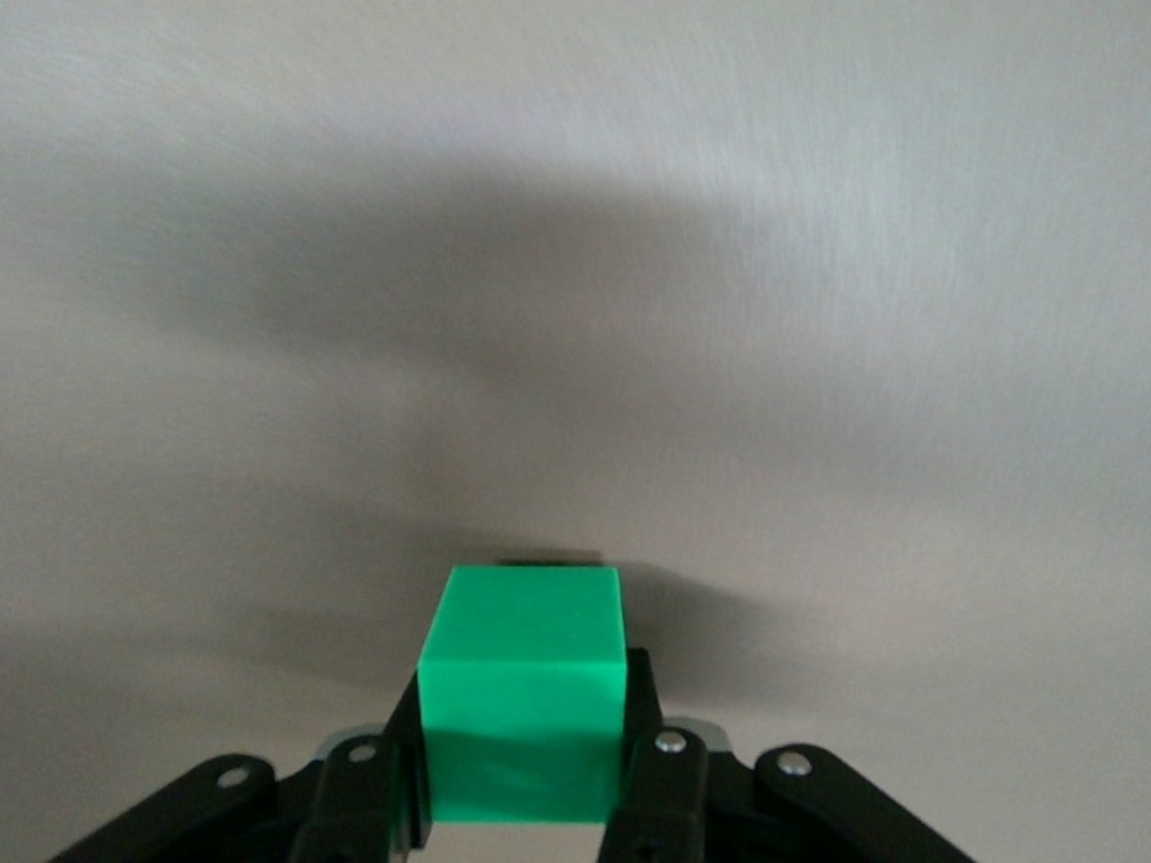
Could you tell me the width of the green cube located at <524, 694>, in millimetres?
The green cube located at <524, 694>: about 36 mm.
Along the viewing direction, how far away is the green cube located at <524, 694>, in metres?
The depth is 0.120 m.
